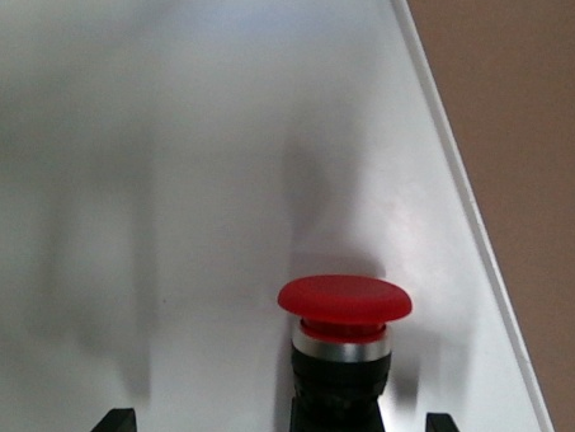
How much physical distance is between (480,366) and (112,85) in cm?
18.4

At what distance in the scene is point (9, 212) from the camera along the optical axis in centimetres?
19.9

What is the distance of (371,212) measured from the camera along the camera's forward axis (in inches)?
7.55

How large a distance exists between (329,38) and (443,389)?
14.7 centimetres

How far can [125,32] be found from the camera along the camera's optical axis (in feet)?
0.636

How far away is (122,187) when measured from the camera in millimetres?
196

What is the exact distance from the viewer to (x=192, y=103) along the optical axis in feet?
0.634

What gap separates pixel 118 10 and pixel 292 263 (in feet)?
0.382

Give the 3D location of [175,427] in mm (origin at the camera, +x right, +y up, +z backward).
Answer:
(-46, -87, -199)

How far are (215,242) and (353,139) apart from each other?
0.220ft

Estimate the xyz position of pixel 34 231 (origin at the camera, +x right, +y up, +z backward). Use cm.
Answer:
(-9.9, -0.6, -19.8)

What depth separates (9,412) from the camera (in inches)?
7.88

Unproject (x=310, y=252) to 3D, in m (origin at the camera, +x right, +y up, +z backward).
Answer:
(0.009, -0.014, -0.192)

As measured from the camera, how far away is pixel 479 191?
21.1cm

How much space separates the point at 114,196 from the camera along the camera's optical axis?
196mm

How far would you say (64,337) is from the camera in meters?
0.200

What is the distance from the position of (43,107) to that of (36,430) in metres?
0.129

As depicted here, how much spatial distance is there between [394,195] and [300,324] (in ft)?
0.233
